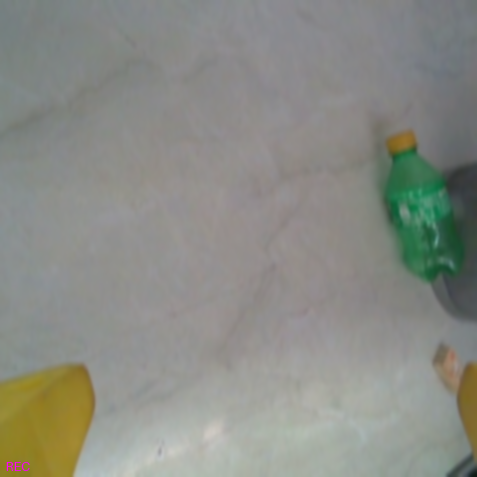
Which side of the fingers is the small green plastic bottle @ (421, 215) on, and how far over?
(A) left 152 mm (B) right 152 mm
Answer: B
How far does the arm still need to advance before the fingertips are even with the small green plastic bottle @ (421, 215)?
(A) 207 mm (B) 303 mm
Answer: B
